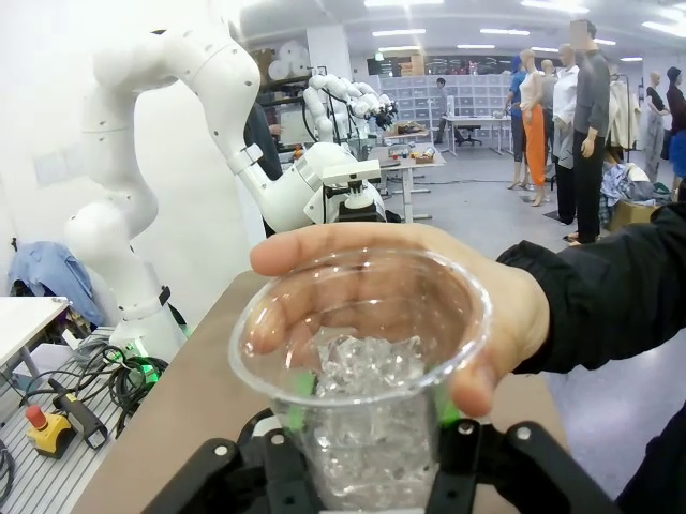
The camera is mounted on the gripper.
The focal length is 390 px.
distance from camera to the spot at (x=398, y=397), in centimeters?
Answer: Its depth is about 8.8 cm.
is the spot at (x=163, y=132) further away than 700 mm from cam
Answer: yep
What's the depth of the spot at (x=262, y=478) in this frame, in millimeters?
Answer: 100 mm, roughly.
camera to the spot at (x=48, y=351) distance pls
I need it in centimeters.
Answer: Somewhere near 125.0 cm.
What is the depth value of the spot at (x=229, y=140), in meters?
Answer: About 0.574 m.
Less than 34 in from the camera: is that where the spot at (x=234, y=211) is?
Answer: nope
